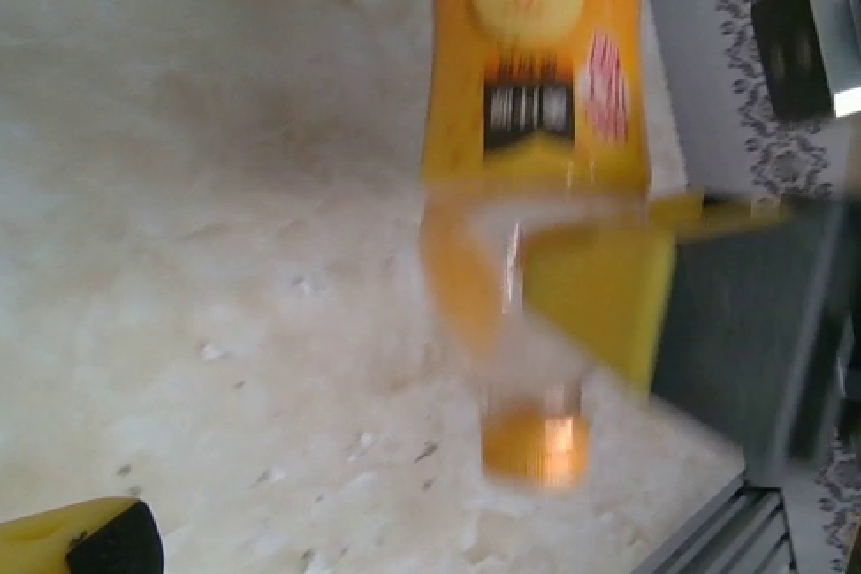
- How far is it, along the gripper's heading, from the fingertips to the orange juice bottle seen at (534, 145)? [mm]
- ~95 mm
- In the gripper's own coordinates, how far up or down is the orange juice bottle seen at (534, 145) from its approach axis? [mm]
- up: 29 mm
